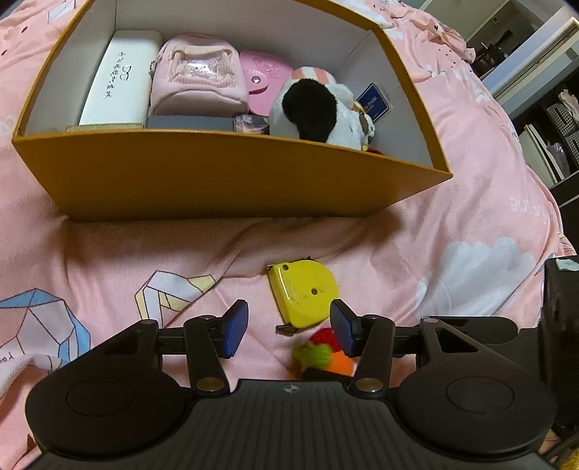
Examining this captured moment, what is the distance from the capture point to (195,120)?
0.621ft

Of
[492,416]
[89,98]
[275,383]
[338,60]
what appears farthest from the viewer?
[338,60]

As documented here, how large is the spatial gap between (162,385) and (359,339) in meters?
0.077

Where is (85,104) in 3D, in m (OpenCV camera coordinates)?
(-0.164, -0.111, 0.148)

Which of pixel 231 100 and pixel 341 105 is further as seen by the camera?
pixel 231 100

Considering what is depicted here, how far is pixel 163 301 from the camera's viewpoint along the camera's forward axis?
0.163 meters

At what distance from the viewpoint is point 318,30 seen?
0.789 feet

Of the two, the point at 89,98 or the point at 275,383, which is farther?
the point at 89,98

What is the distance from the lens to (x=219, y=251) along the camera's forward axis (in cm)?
19.9

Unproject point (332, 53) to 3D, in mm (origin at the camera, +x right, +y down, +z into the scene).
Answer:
(52, -240, 279)

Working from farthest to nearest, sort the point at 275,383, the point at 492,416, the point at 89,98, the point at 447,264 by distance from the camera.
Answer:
1. the point at 447,264
2. the point at 89,98
3. the point at 275,383
4. the point at 492,416

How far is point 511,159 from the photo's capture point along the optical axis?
0.937 ft

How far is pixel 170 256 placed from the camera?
178mm

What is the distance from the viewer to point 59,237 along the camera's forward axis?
13.5 centimetres

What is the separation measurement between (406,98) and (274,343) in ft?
0.826

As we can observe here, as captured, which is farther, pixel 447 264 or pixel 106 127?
pixel 447 264

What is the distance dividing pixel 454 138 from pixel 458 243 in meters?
0.146

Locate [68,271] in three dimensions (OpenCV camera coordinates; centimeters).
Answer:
(-15.4, 2.0, 14.1)

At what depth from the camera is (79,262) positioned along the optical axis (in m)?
0.148

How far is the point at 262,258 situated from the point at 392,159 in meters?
0.121

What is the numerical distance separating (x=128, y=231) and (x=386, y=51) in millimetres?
308

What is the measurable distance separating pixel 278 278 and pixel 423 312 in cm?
14.4

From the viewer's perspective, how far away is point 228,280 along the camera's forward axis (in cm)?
19.9
